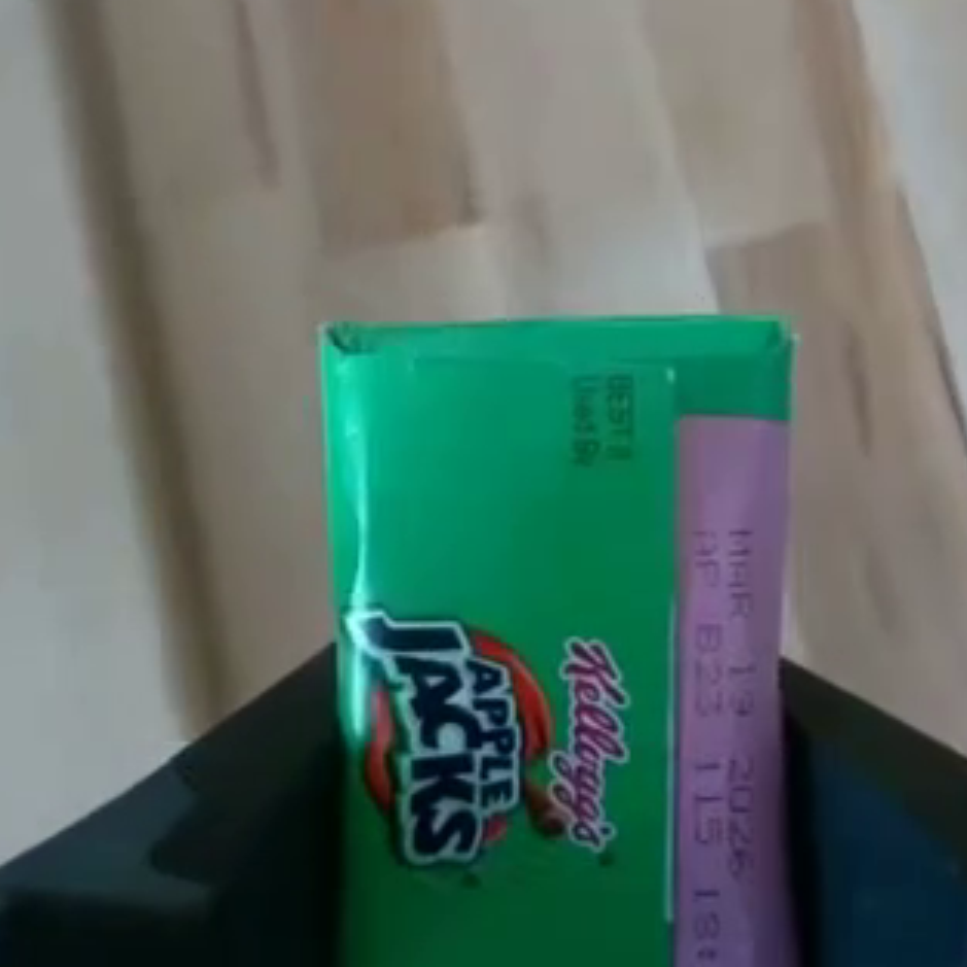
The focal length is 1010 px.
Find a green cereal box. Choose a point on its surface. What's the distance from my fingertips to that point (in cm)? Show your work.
Where the fingertips would meet: pixel (557, 691), depth ≈ 11.0 cm
Green cereal box: pixel (557, 449), depth ≈ 7.5 cm
Ahead = object depth − fingertip depth = 7.5 − 11.0 = -3.5 cm
Right of the fingertips ≈ -0.3 cm
Down from the fingertips ≈ -2.4 cm
Distance = √(ahead² + right² + down²) = √((-3.5)² + (-0.3)² + (-2.4)²) = 4.3 cm
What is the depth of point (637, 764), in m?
0.076
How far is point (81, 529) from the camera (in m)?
0.186
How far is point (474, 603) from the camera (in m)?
0.076
